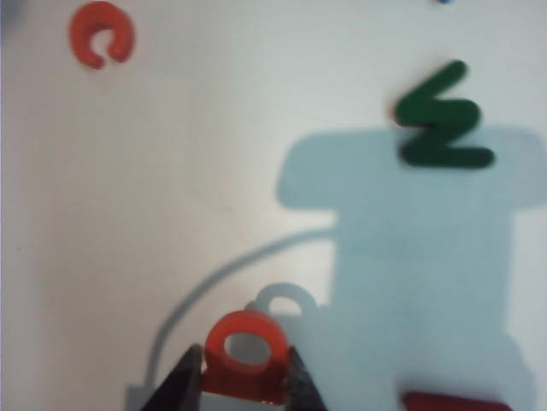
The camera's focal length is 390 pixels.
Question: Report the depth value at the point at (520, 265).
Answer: roughly 11.7 cm

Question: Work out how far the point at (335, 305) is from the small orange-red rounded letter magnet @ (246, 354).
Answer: roughly 3.6 cm

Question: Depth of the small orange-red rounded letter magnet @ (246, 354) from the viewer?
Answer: roughly 13.6 cm

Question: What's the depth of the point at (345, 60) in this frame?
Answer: roughly 12.8 cm

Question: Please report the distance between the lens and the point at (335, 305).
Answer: roughly 12.9 cm

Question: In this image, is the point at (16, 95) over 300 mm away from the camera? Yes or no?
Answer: no

